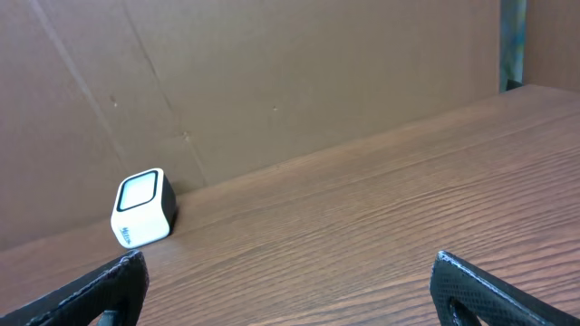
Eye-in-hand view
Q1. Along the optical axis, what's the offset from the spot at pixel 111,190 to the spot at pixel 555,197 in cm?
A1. -32.0 cm

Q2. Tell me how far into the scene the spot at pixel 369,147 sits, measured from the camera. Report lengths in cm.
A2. 57.8 cm

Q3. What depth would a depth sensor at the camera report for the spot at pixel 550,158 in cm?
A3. 38.9 cm

